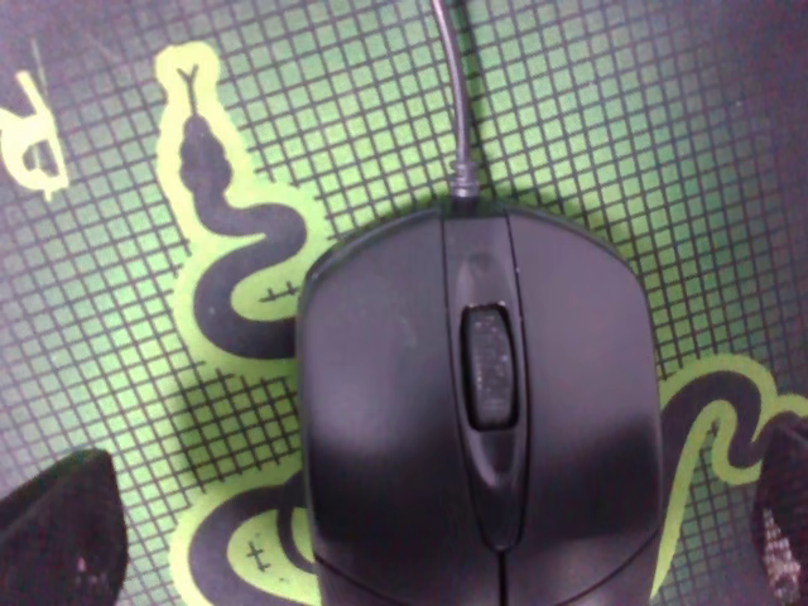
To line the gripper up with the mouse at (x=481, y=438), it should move one centimetre right and one centimetre up.
